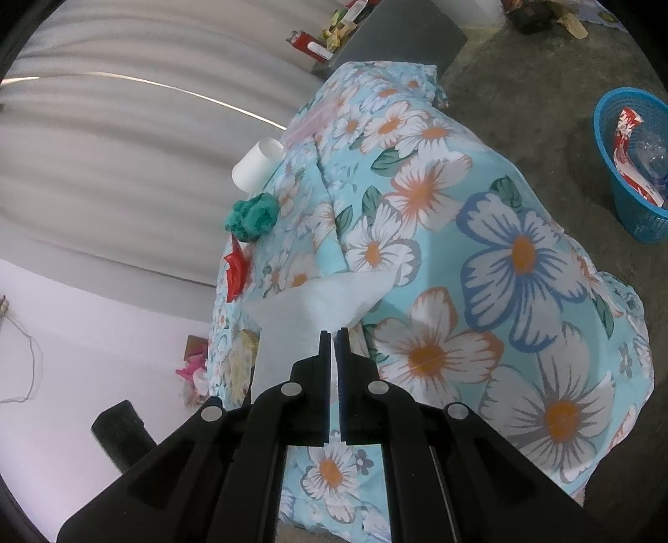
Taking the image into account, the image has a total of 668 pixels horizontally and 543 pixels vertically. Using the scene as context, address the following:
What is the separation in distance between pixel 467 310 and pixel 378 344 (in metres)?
0.059

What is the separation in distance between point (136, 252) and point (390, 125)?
60.13 inches

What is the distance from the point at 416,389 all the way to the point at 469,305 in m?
0.050

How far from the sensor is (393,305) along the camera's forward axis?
0.480ft

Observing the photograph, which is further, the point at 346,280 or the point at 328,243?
the point at 328,243

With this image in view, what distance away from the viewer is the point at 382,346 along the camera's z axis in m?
0.145

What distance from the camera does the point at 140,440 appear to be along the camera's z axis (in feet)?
0.650

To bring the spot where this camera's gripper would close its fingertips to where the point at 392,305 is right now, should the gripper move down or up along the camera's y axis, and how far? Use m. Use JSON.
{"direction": "up", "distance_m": 0.021}

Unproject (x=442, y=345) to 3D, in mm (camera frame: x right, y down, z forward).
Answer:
(54, 33, 114)

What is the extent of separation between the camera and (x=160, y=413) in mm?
1255

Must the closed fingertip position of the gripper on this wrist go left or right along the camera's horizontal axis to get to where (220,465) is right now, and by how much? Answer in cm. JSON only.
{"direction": "left", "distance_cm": 3.2}

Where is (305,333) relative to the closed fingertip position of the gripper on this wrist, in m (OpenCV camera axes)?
(-0.019, 0.003, 0.048)

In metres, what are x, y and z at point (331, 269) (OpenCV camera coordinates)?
(0.001, -0.006, 0.197)

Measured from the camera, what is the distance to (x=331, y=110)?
305 mm

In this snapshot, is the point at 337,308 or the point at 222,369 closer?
the point at 337,308

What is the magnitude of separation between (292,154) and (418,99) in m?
0.218

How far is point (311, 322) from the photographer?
0.178 m

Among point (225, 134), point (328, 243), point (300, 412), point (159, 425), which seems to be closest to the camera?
point (300, 412)

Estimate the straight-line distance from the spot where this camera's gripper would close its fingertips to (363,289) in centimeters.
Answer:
4.9

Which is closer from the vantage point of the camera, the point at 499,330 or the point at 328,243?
the point at 499,330

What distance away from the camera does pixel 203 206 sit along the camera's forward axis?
1176mm

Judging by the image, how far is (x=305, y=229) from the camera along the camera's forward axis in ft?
0.787

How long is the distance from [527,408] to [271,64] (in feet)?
3.968

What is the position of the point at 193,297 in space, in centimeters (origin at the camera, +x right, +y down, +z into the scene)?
(-81.3, 11.7, 137.2)

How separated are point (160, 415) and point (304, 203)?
1.757 m

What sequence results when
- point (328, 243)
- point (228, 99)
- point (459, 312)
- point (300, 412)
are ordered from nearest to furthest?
point (300, 412), point (459, 312), point (328, 243), point (228, 99)

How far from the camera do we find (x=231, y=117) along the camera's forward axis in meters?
0.887
